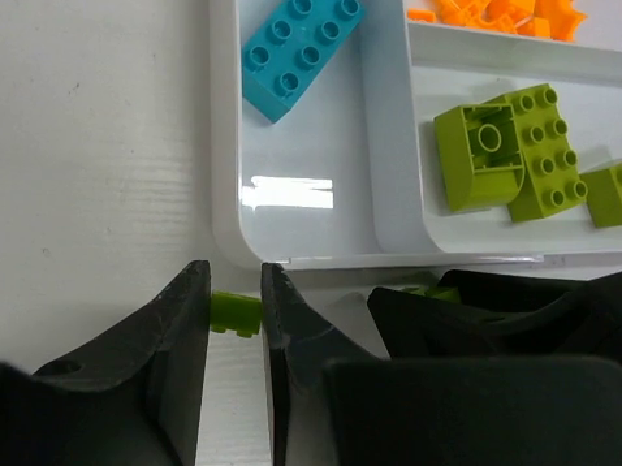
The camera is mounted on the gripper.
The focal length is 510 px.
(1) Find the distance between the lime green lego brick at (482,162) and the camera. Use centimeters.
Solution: 24 centimeters
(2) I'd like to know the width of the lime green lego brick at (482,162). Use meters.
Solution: 0.04 meters
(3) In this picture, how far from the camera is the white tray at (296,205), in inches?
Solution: 9 inches
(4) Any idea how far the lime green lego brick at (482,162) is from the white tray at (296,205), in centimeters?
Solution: 9 centimeters
